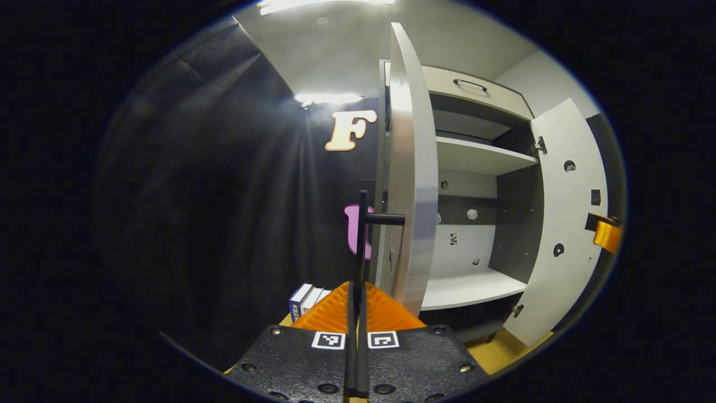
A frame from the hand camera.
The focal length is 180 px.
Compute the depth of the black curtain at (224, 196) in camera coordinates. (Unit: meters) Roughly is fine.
The z-distance from the camera to the black curtain at (224, 196) is 0.47 meters.

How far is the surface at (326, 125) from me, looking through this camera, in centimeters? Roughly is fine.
The surface at (326, 125) has a depth from the camera of 91 centimeters.

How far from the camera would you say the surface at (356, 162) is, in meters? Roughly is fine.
The surface at (356, 162) lies at roughly 0.87 meters from the camera.

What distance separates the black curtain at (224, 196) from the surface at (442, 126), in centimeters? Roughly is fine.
The surface at (442, 126) lies at a distance from the black curtain at (224, 196) of about 82 centimeters.

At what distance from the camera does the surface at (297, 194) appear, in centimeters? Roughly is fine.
From the lens, the surface at (297, 194) is about 86 centimeters away.

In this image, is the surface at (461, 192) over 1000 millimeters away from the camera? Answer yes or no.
No

